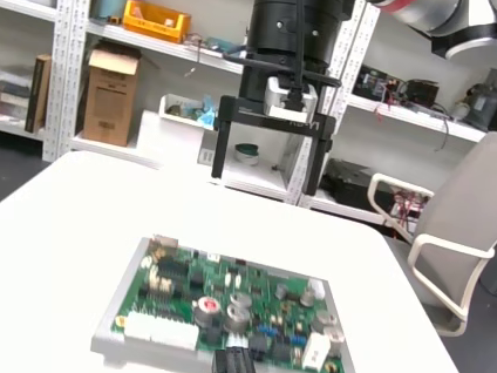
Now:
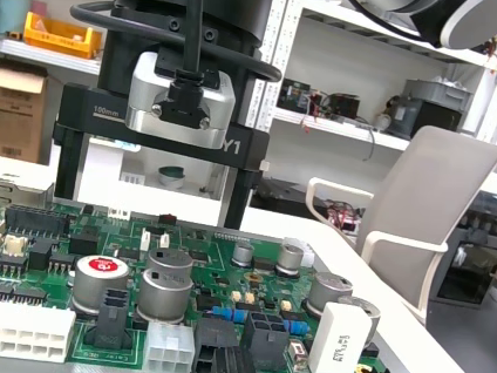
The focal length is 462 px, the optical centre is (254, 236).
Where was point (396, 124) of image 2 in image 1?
[475, 114]
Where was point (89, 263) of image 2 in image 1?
[203, 303]
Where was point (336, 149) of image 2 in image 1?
[409, 136]
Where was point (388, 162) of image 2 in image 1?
[461, 152]
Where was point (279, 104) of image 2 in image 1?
[355, 92]
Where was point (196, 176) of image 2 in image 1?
[269, 154]
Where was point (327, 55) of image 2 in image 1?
[408, 41]
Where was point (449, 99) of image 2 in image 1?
out of view
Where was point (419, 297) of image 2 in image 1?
[461, 296]
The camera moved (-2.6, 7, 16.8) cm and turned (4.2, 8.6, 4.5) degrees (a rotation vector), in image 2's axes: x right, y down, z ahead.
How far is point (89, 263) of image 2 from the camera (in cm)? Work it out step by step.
Same point in image 1: (203, 303)
Lens distortion: small
Without the rotation = (203, 303) rotated by (-4.2, -8.6, -4.5) degrees = (137, 347)
Parallax in y = 347 − 263 = 84 px
Pixels from centre = 347 − 236 = 111 px
Depth = (focal length × move down − pixels from centre × move ahead) / parallax = (462 × 7 − 111 × 16.8) / 84 = (3234 − 1864.8) / 84 = 1369.2 / 84 = 16.3 cm
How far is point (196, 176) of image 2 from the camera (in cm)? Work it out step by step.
Same point in image 1: (269, 154)
Lens distortion: small
Without the rotation = (269, 154) rotated by (-4.2, -8.6, -4.5) degrees = (194, 190)
Parallax in y = 190 − 176 = 14 px
Pixels from centre = 190 − 236 = -46 px
Depth = (focal length × move down − pixels from centre × move ahead) / parallax = (462 × 7 − (-46) × 16.8) / 14 = (3234 − (-772.8)) / 14 = 4006.8 / 14 = 286.2 cm
